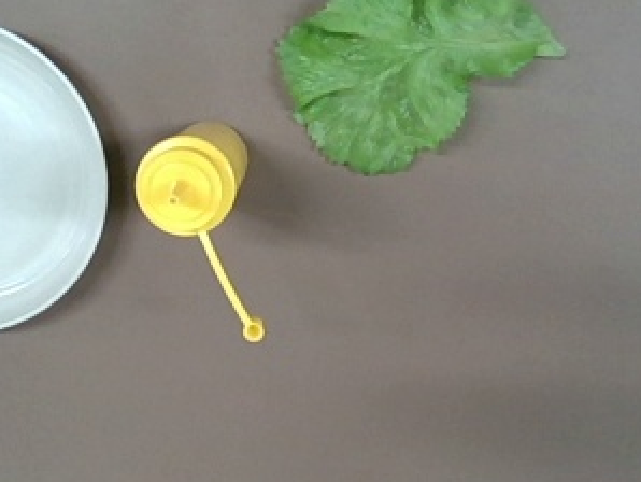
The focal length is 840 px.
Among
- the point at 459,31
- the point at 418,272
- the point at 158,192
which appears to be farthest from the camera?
the point at 418,272

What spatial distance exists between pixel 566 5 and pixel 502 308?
195mm

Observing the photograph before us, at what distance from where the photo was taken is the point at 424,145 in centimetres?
52.3

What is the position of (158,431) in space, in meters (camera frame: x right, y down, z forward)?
(-0.112, 0.131, 0.567)

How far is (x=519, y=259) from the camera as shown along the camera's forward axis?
1.802 feet

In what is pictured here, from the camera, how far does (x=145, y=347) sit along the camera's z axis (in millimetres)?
554

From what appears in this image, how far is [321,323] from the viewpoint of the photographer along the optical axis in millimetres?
555

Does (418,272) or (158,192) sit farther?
(418,272)

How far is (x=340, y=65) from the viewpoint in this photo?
20.09 inches

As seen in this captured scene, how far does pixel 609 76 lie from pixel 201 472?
0.376m

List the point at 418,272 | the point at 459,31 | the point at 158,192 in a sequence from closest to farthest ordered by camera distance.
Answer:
the point at 158,192 < the point at 459,31 < the point at 418,272

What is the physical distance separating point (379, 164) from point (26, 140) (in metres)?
0.221

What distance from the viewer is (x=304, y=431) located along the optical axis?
57.0cm

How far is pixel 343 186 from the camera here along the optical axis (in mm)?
537

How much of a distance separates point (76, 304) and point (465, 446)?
28.2 centimetres

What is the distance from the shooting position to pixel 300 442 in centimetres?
57.2

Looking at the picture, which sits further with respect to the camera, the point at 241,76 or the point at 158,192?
the point at 241,76

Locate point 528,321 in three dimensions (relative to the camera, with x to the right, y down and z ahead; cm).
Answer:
(13.8, 5.4, 55.8)

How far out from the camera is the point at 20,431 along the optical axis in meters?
0.564

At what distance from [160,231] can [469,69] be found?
21.9cm

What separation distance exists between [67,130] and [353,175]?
0.593ft

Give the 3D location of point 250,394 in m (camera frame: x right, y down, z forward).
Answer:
(-0.048, 0.105, 0.563)

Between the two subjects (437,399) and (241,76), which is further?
(437,399)
